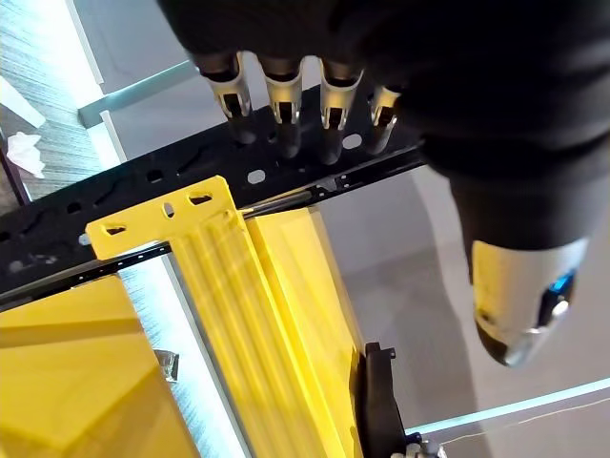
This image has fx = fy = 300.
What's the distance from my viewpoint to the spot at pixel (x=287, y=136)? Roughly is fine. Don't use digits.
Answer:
fifteen centimetres
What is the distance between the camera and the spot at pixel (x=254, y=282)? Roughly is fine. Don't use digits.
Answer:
seventeen centimetres
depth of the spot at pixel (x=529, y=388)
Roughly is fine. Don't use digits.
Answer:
eighty-four centimetres
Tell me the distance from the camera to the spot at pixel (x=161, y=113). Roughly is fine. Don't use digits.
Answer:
eighty-two centimetres
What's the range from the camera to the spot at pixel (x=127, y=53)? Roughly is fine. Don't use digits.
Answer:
eighty-one centimetres
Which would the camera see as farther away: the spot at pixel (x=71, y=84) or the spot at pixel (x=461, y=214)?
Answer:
the spot at pixel (x=71, y=84)
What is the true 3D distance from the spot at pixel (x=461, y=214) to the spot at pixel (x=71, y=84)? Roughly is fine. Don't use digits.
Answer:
one hundred ten centimetres
